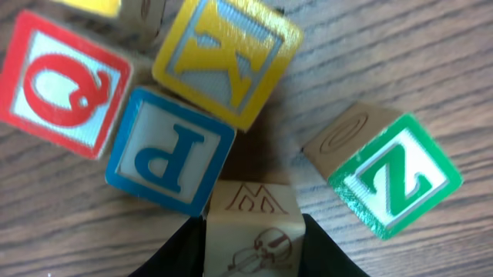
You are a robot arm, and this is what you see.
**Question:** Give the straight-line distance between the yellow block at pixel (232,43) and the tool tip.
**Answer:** Roughly 2.6 in.

